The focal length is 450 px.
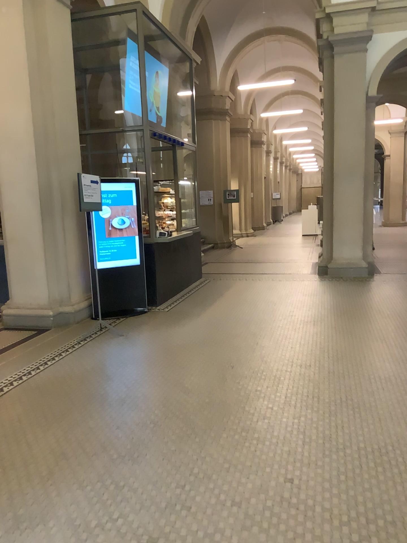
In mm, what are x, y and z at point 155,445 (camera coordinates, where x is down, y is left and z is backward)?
(1076, 304, -2770)

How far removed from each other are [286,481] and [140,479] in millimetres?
780

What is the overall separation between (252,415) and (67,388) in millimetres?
1543

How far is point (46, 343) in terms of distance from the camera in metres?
4.86

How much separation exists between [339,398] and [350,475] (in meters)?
0.94

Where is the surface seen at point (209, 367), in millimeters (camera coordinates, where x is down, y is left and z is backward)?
(865, -49, -4027)

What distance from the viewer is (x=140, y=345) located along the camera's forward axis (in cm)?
467

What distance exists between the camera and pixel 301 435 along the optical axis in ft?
9.28

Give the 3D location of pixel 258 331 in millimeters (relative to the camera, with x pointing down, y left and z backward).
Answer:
(673, -599, -4984)

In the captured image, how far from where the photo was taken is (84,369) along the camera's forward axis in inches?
160

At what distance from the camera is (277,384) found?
3.62m

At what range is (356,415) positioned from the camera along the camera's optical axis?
9.98 feet

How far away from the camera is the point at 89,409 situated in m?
3.27

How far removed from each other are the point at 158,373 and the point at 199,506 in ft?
5.81

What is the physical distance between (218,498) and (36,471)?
3.50ft

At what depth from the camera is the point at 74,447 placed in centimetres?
277

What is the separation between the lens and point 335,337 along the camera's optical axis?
4641 millimetres
